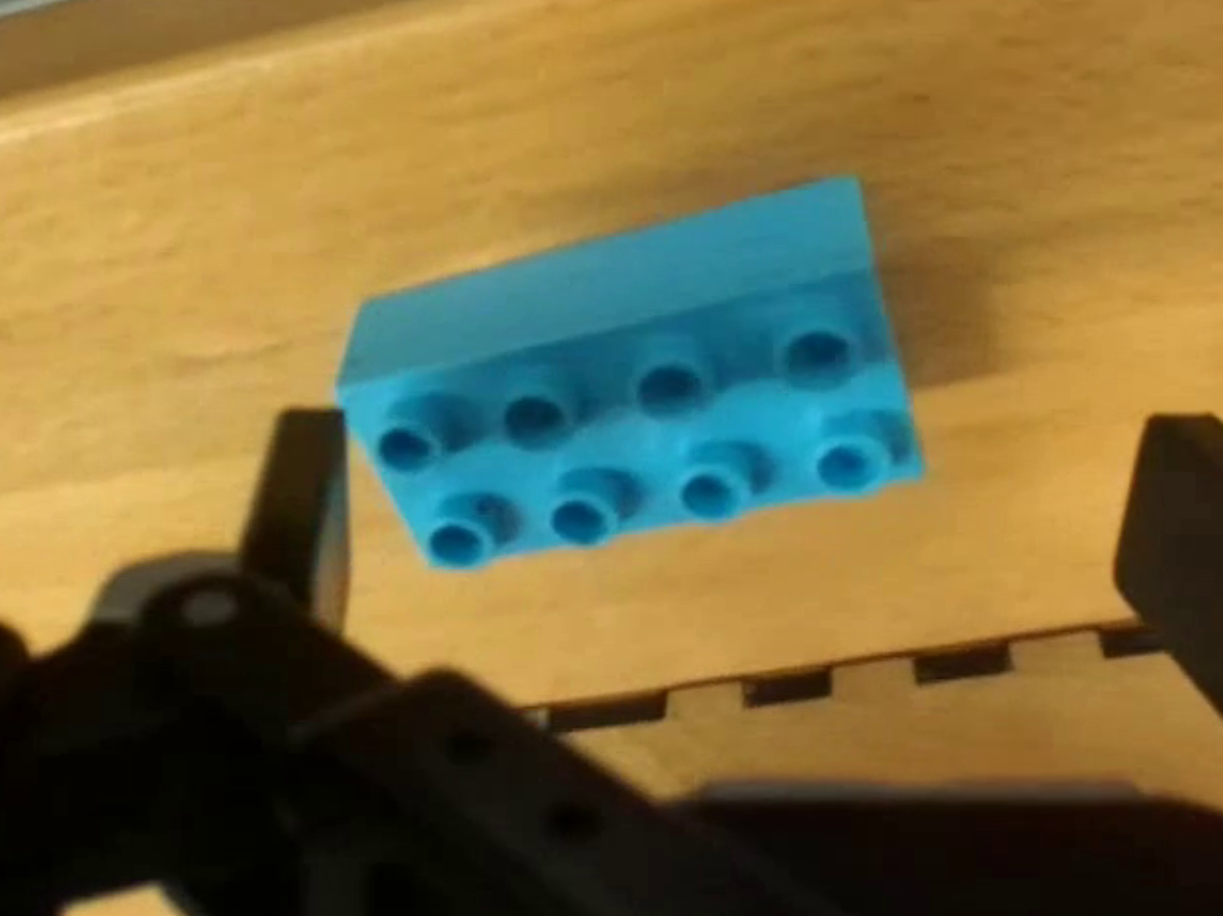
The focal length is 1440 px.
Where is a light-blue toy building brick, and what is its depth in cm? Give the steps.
Location: (625, 363)
Edge pixels: (587, 241), (653, 531)
Apparent span = √((653 − 587)² + (531 − 241)²) = 297 px
Physical span ≈ 3.7 cm
Depth = focal length × physical span / apparent span = 1440 × 3.7 / 297 = 17.9 cm
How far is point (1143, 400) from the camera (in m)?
0.196
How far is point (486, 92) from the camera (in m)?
0.179
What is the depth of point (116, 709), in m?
0.111
